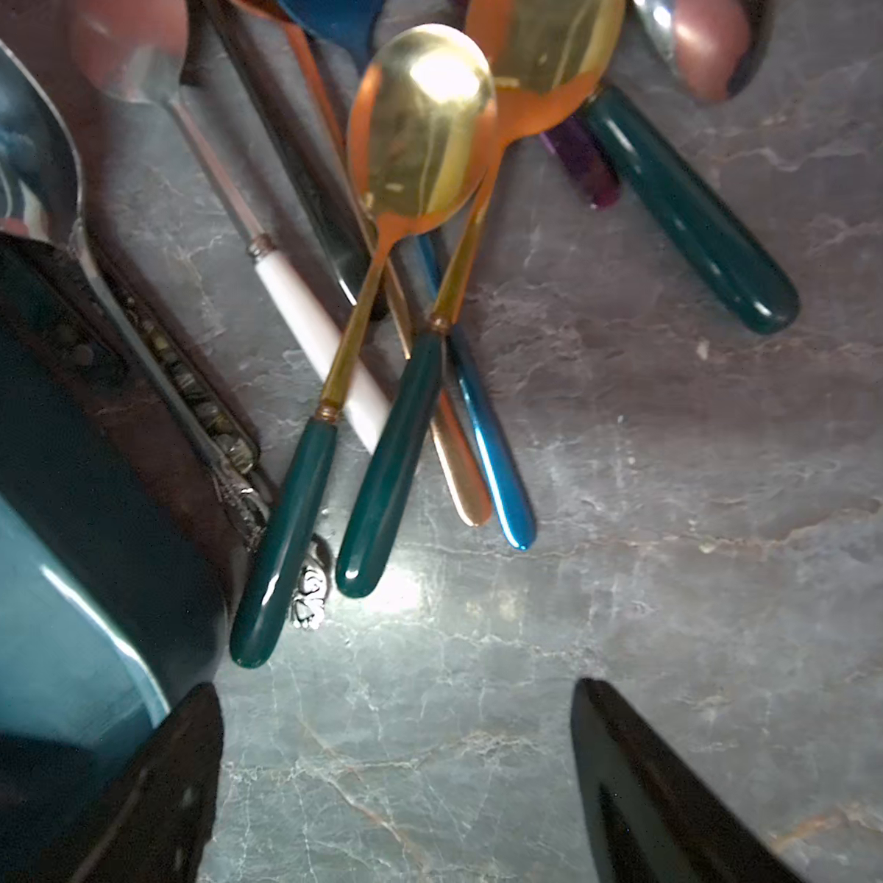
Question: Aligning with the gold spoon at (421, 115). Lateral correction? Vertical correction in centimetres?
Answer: 0.5 centimeters right, 9.9 centimeters up

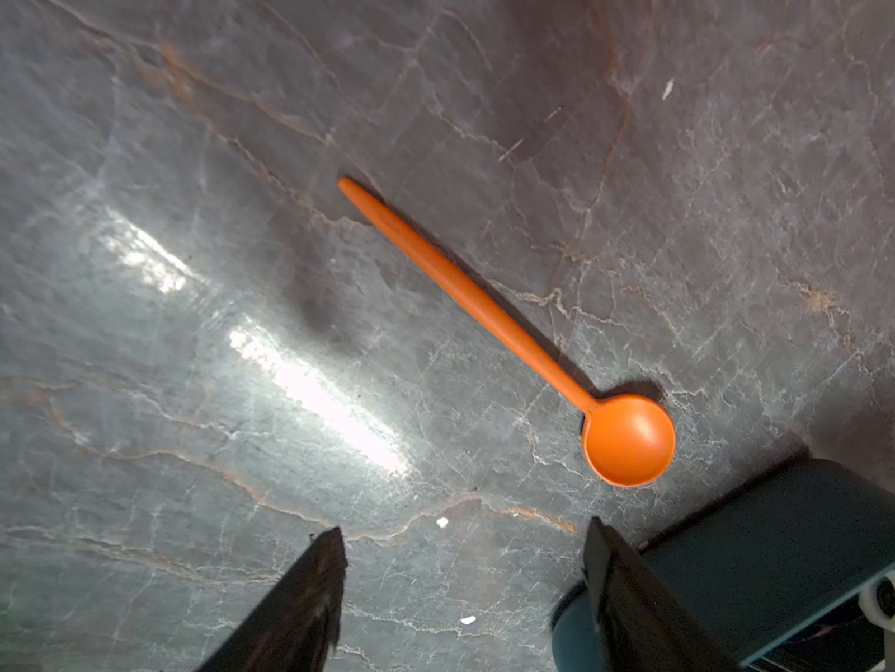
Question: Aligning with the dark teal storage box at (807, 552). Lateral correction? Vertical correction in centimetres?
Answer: 17.7 centimeters right, 9.6 centimeters down

